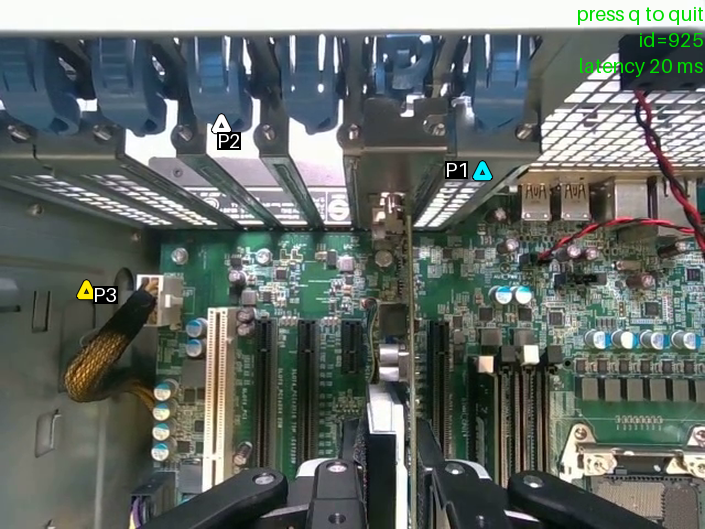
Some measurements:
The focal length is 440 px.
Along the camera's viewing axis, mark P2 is 0.10 m out.
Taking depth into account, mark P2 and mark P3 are 0.11 m apart.
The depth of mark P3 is 0.17 m.
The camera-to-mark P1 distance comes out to 0.11 m.
